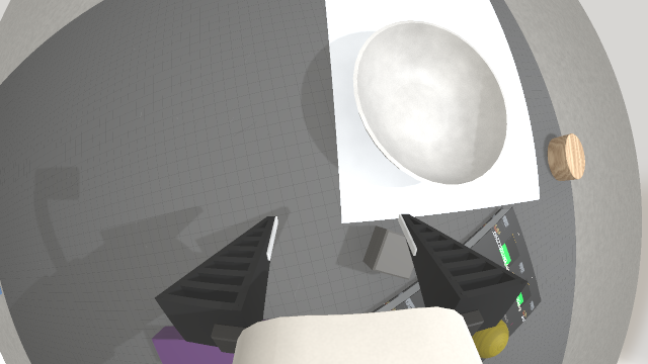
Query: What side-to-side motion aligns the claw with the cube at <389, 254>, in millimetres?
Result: That's 41 millimetres to the right.
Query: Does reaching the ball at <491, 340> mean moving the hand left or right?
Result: Right, I think.
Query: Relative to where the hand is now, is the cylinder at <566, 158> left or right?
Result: Right, judging by the image.
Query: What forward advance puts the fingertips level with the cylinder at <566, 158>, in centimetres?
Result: About 8.4 centimetres.
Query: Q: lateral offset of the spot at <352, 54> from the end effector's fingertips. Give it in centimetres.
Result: Close to 2.3 centimetres to the right.
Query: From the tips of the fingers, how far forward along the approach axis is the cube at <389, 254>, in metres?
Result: 0.026 metres more.
